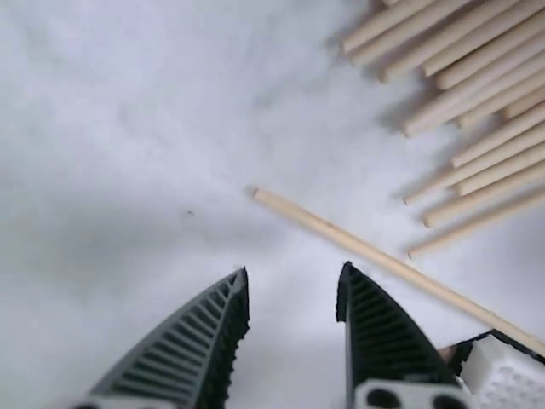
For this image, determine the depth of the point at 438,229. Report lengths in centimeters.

Maybe 15.9 cm.

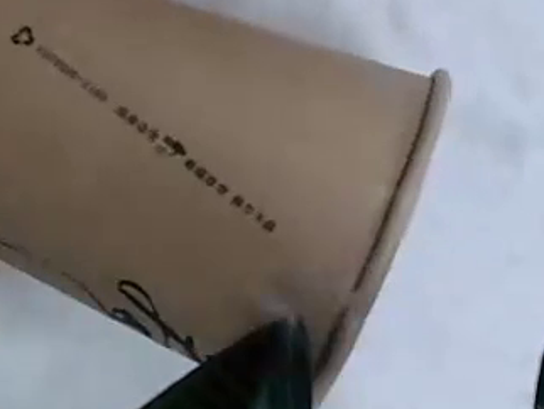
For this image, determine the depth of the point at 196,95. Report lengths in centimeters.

Maybe 13.3 cm.

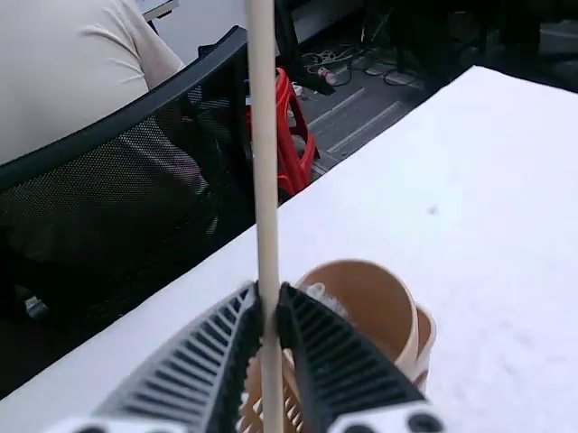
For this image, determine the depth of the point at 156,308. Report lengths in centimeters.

Maybe 45.3 cm.

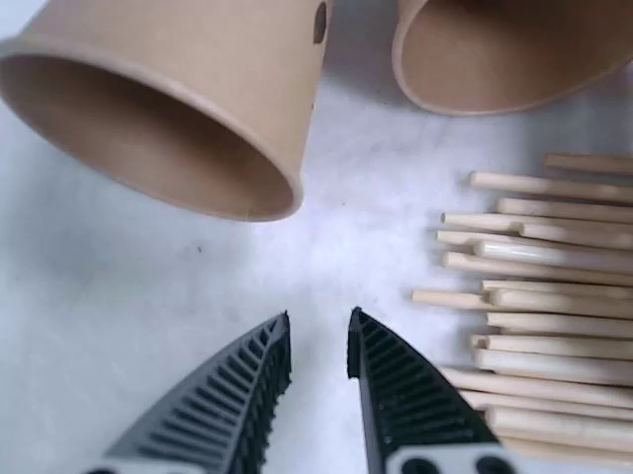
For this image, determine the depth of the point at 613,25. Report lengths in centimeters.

Maybe 13.0 cm.

